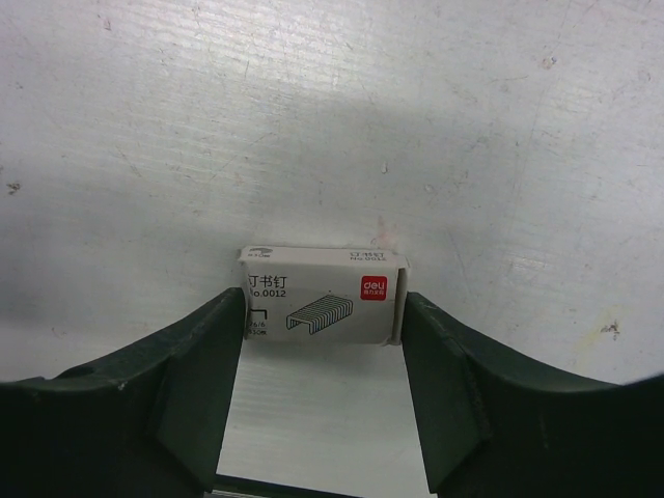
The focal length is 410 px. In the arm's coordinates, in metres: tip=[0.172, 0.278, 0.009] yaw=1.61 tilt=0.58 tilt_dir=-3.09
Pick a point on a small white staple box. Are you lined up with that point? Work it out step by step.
Small white staple box: at (309, 295)
Where the gripper would land: (321, 299)
Gap right in the image ≈ -0.004 m
Gap up in the image ≈ 0.007 m
Image right, in the arm's axes = (cos(yaw), sin(yaw)) = (cos(1.61), sin(1.61)) = (-0.039, 0.999)
Image up, in the arm's axes = (-sin(yaw), cos(yaw)) = (-0.999, -0.039)
Move = gap right × image right + gap up × image up = -0.004 × (-0.039, 0.999) + 0.007 × (-0.999, -0.039) = (-0.007, -0.004) m
Target = tip + move = (0.172, 0.278) + (-0.007, -0.004) = (0.165, 0.274) m
Length of the move = √((-0.007)² + (-0.004)²) = 0.008 m
Lined up (within 0.02 m)? 0.008 < 0.02, so yes
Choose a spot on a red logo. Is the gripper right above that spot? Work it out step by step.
Red logo: at (375, 285)
Where the gripper would land: (321, 299)
Gap right in the image ≈ 0.018 m
Gap up in the image ≈ 0.011 m
Image right, in the arm's axes = (cos(yaw), sin(yaw)) = (cos(1.61), sin(1.61)) = (-0.039, 0.999)
Image up, in the arm's axes = (-sin(yaw), cos(yaw)) = (-0.999, -0.039)
Move = gap right × image right + gap up × image up = 0.018 × (-0.039, 0.999) + 0.011 × (-0.999, -0.039) = (-0.012, 0.018) m
Target = tip + move = (0.172, 0.278) + (-0.012, 0.018) = (0.160, 0.296) m
Length of the move = √((-0.012)² + 0.018²) = 0.022 m
Lined up (within 0.02 m)? 0.022 ≥ 0.02, so no
